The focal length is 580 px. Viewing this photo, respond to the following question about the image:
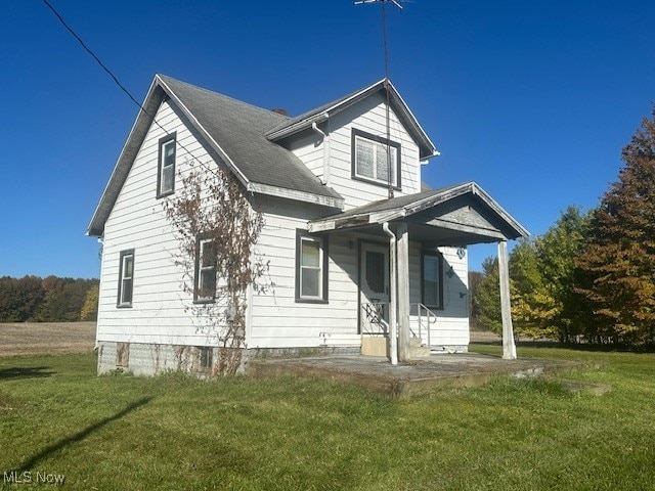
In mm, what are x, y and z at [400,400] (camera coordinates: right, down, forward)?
(936, 1984, 7379)

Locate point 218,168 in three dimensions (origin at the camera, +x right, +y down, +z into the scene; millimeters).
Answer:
(-2382, -1689, 12602)

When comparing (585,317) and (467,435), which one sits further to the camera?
(585,317)

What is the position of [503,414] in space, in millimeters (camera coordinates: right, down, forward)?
(2097, 2024, 6891)

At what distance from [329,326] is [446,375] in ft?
15.3

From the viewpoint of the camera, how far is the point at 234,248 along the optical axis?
11664mm

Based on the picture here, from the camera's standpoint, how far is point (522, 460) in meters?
5.21

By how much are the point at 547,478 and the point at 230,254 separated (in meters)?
8.13

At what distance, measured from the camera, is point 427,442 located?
580 cm

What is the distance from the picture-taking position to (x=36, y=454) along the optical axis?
5664mm

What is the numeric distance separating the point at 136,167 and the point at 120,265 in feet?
8.99

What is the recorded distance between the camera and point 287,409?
718 centimetres

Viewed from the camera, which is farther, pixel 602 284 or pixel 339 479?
pixel 602 284

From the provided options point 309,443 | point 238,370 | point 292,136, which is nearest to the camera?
point 309,443

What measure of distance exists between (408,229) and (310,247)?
2288 mm

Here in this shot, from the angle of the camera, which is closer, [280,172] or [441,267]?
[280,172]

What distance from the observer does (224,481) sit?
481 centimetres

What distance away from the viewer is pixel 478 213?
12227mm

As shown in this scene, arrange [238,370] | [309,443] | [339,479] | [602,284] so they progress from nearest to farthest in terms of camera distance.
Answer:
[339,479], [309,443], [238,370], [602,284]

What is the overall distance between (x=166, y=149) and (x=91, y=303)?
7004 centimetres

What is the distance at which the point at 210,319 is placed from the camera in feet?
40.0

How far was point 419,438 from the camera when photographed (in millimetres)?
5949

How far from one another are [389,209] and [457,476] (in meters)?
6.32
